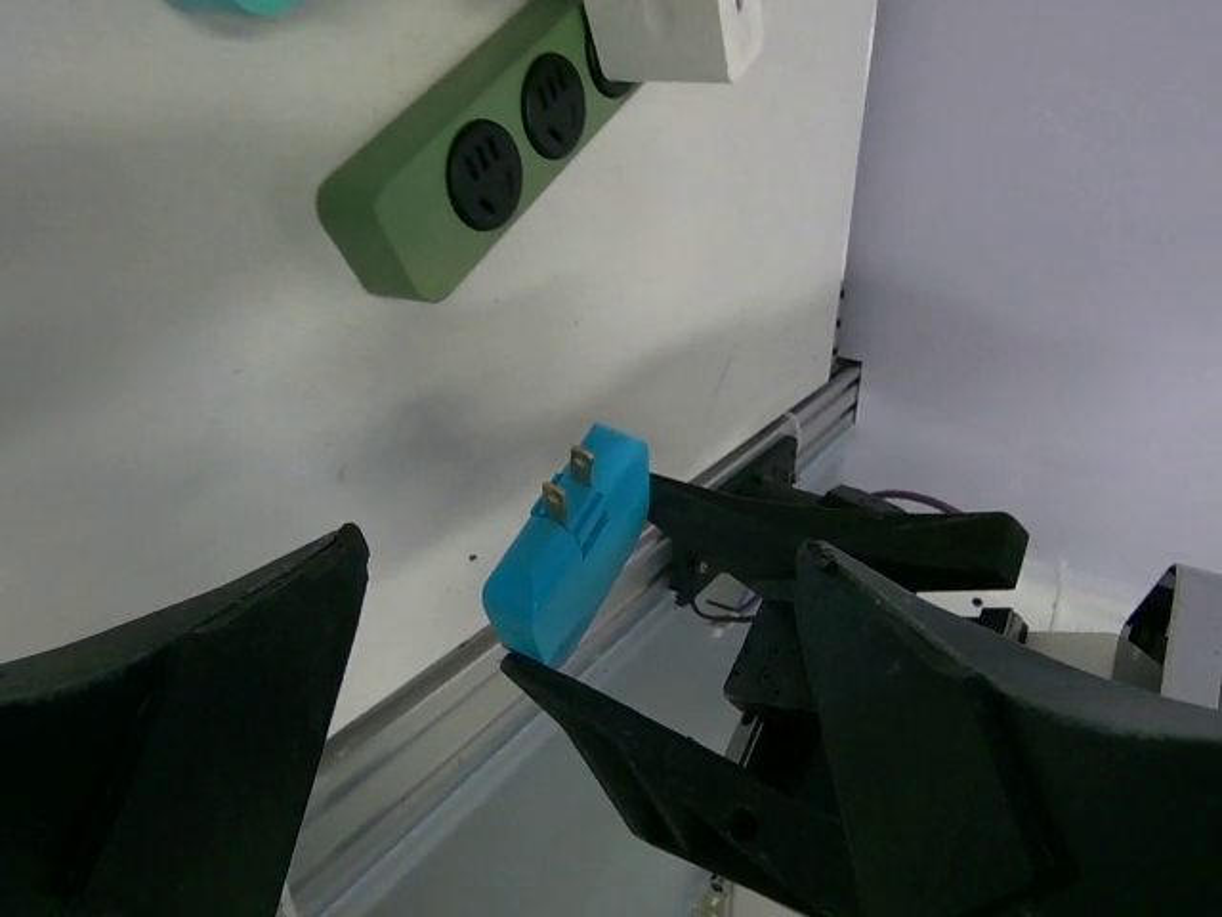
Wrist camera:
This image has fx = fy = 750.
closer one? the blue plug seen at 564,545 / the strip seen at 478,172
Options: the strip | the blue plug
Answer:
the blue plug
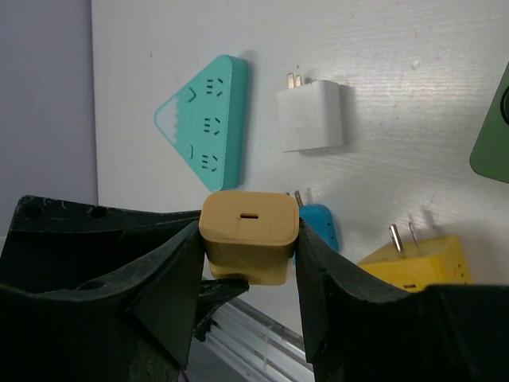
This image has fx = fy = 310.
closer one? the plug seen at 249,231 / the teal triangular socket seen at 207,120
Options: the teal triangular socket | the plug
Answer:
the plug
